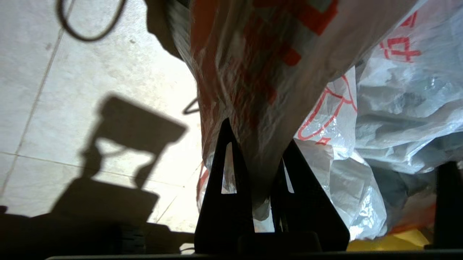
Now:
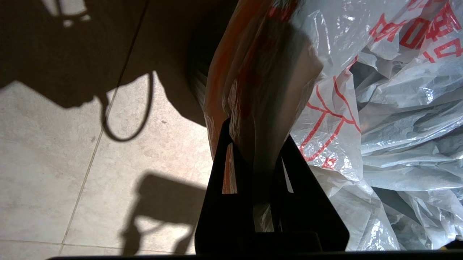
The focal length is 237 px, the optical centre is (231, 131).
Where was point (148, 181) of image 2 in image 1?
[112, 103]
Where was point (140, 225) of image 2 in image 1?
[101, 147]
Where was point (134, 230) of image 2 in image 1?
[95, 151]
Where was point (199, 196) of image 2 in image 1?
[165, 128]
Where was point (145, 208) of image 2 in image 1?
[108, 131]
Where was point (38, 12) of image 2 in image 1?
out of view
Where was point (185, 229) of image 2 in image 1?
[148, 157]
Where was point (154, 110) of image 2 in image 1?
[122, 26]
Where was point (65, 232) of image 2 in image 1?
[19, 143]
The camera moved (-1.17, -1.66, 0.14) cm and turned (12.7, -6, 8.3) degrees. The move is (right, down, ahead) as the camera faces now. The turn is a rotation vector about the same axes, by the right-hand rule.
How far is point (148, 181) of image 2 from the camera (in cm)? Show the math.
Same point in image 1: (112, 103)
Lens distortion: small
With the camera's turn undone = (112, 103) rotated by (-12.7, 6, -8.3) degrees = (142, 171)
Disparity in y = 171 - 181 = -10 px
Pixels from centre = 171 - 131 = 40 px
Depth = (focal length * move down - pixels from centre * move ahead) / disparity = (237 * (-1.66) - 40 * 0.14) / (-10) = (-393.42 - 5.6) / (-10) = -399.02 / (-10) = 39.9 cm
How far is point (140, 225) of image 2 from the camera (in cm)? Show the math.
Same point in image 1: (101, 147)
Lens distortion: small
With the camera's turn undone = (101, 147) rotated by (-12.7, 6, -8.3) degrees = (134, 216)
Disparity in y = 216 - 225 = -9 px, too small to triangulate
Estimated depth ~ 42.4 cm
